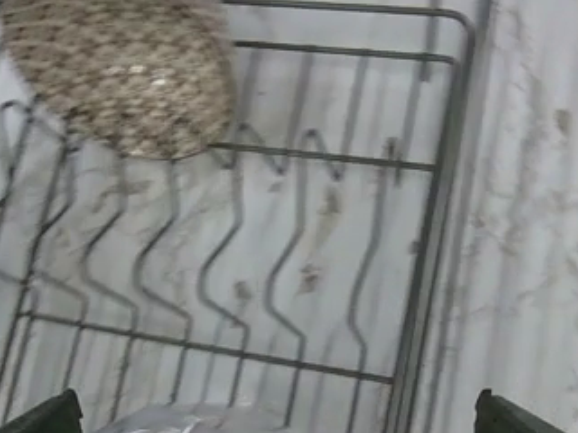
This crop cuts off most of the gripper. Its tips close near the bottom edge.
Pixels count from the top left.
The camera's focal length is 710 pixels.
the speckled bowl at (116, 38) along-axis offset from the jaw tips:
0.223 m
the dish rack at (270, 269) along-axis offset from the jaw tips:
0.186 m
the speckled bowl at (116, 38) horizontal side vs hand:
left
